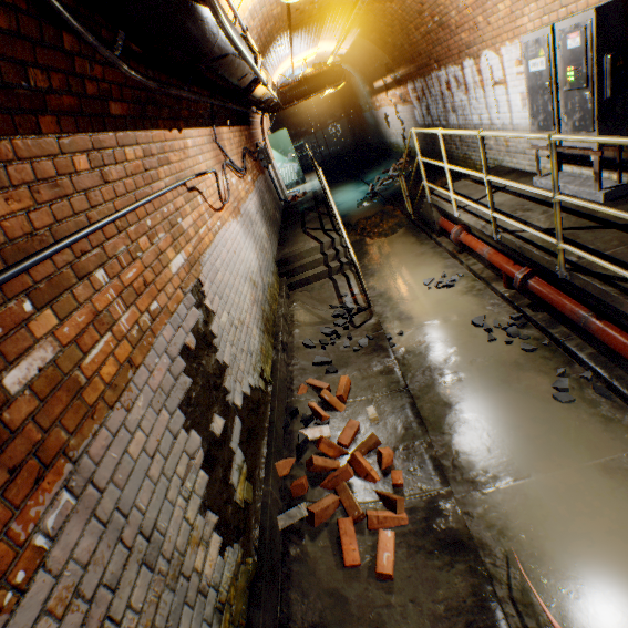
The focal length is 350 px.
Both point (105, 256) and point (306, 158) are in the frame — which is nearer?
point (105, 256)

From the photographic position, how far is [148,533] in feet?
5.45

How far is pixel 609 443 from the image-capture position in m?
2.99

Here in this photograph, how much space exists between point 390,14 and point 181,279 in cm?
795

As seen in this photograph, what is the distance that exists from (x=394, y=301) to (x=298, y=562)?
4.20m

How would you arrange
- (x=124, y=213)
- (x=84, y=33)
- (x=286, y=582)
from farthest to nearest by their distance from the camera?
1. (x=286, y=582)
2. (x=124, y=213)
3. (x=84, y=33)

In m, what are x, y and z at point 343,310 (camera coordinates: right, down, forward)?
(0.48, -0.07, 5.85)

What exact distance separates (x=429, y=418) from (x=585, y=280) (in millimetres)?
1917

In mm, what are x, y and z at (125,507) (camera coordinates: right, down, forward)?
(-843, 862, 1572)

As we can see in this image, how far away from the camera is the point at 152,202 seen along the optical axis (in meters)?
2.63

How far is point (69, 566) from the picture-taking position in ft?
4.10

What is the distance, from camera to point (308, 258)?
22.6 feet

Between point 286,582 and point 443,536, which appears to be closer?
point 286,582

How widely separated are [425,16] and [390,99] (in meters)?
5.52

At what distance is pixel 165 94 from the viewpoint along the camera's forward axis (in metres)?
3.03

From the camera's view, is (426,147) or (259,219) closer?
(259,219)

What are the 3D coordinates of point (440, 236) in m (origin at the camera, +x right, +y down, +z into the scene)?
(2.51, -1.57, 7.16)

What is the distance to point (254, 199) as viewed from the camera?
6948 millimetres

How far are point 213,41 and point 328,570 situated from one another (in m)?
3.47

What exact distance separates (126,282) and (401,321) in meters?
4.19

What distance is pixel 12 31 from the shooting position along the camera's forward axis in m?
1.34

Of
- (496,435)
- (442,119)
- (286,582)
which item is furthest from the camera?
(442,119)

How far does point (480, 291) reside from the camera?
17.6 feet
